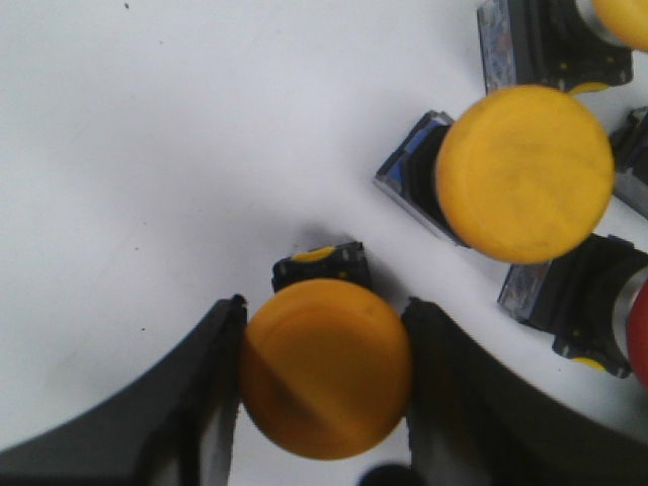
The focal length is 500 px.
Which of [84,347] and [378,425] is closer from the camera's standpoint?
[378,425]

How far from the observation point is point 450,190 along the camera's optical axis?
10.6 cm

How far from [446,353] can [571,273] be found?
0.243ft

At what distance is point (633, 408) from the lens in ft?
0.627

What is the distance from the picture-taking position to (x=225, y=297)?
178 millimetres

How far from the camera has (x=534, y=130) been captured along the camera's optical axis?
0.343 ft

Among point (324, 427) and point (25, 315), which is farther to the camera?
point (25, 315)

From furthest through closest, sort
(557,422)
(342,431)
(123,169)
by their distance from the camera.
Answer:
(123,169) > (342,431) > (557,422)

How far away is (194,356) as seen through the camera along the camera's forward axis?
0.303ft

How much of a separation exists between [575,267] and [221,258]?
4.52 inches

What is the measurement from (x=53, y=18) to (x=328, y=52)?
0.093m

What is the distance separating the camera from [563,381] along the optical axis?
18.9cm

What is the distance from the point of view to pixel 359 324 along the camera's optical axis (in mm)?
109

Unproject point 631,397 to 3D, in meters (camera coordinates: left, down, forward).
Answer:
(-0.117, 0.068, 0.191)

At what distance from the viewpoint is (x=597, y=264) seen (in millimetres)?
144

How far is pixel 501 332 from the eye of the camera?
0.610 feet

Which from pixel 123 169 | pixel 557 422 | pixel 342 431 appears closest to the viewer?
pixel 557 422

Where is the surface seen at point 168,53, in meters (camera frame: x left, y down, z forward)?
(0.054, -0.057, 0.171)

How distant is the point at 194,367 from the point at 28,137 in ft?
0.410

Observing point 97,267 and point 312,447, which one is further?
point 97,267

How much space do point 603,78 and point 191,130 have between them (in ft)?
0.425

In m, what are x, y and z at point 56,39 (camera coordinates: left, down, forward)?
(0.090, -0.061, 0.169)
